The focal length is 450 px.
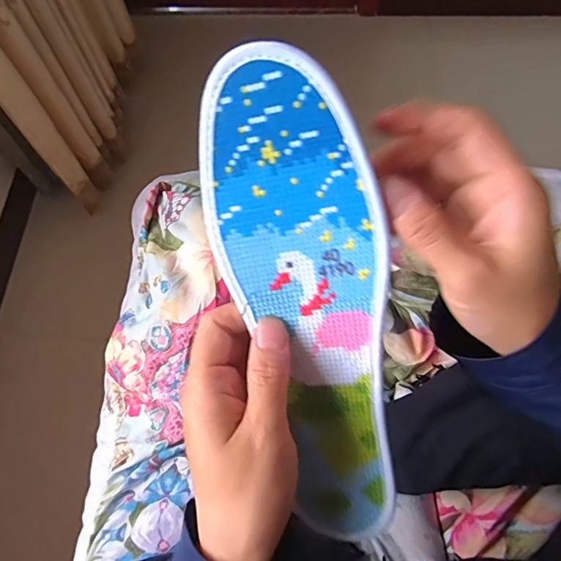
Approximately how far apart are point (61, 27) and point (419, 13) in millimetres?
1135

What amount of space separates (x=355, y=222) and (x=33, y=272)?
135.2 centimetres

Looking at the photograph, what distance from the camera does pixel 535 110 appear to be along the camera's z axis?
1767 millimetres

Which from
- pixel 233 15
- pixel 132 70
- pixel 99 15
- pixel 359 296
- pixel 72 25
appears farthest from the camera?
pixel 233 15

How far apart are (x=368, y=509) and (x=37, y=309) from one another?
1332 millimetres

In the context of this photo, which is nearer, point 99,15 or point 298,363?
point 298,363

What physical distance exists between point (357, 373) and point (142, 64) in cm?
155.3

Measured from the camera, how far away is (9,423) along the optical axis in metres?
1.226

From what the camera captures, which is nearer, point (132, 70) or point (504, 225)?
point (504, 225)

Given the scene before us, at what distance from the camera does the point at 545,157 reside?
190.8 centimetres

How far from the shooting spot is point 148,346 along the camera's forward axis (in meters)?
0.467

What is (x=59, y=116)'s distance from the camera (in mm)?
1059

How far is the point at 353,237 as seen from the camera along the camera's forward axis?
20.2 cm

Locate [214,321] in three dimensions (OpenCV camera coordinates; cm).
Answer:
(-3.3, 2.0, 22.1)

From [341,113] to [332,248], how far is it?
0.058 meters

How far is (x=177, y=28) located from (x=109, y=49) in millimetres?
475

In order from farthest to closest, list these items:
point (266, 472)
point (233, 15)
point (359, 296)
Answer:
point (233, 15)
point (359, 296)
point (266, 472)

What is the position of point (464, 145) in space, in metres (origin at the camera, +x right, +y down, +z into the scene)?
(0.080, -0.059, 0.195)

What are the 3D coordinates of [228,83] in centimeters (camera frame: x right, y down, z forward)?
(-2.1, -8.1, 18.6)

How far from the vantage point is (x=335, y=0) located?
1594 mm

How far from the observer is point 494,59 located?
1644mm

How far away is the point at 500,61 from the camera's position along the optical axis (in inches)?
64.56

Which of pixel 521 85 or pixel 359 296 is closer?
pixel 359 296
